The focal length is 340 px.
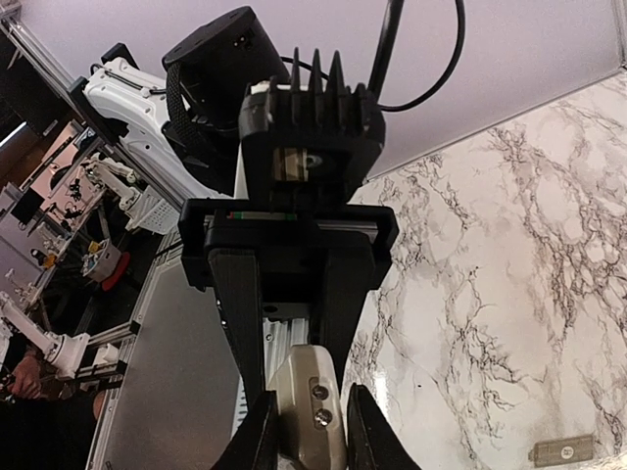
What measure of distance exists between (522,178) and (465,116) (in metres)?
0.194

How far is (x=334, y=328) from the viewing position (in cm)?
12.7

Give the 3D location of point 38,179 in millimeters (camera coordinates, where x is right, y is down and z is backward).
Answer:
(-2910, -577, -2849)

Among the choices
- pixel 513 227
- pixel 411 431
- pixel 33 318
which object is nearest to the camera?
pixel 411 431

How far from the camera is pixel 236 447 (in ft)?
0.208

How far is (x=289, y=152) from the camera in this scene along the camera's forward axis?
0.276 ft

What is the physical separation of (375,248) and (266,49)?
118 millimetres

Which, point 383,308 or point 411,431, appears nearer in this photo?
point 411,431

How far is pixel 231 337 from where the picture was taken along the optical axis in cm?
12.4

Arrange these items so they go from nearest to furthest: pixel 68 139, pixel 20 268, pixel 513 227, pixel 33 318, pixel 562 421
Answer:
pixel 562 421 < pixel 513 227 < pixel 33 318 < pixel 20 268 < pixel 68 139

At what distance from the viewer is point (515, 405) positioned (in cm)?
24.2

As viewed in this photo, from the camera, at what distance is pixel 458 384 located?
291 mm

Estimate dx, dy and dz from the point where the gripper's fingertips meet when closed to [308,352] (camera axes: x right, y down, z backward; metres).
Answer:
(-0.001, -0.013, -0.010)

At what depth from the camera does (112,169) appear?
3.782 ft

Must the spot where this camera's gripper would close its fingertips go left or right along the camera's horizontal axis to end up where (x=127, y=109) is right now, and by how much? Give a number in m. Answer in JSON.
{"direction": "left", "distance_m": 0.177}

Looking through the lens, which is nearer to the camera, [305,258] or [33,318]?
[305,258]

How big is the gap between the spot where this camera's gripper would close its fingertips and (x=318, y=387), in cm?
0.5

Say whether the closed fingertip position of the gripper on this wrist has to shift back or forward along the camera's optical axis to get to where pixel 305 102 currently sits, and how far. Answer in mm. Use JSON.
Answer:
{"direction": "back", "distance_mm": 22}

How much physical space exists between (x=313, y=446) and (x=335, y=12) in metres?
0.551

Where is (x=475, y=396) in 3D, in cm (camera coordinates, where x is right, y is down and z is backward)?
(16.5, 15.8, -27.3)

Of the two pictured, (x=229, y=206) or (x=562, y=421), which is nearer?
(x=229, y=206)

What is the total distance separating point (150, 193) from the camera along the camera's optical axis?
1.081m

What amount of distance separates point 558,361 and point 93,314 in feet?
10.232

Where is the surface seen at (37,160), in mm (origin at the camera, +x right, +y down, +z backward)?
(-3386, -916, -3263)

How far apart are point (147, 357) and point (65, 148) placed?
3.862 m

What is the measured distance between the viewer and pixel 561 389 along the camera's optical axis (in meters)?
0.223

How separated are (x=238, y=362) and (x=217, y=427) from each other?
39.0cm
